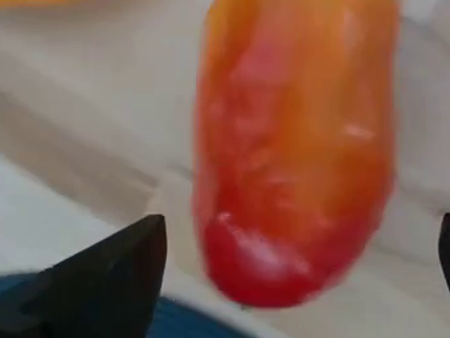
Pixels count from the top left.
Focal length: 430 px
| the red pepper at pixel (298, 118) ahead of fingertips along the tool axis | 1.0 centimetres |
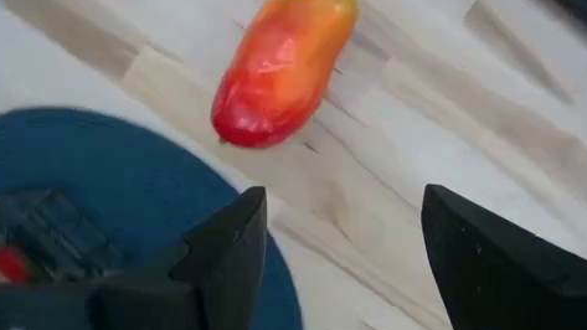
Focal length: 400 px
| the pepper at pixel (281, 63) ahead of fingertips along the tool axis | 13.9 centimetres |
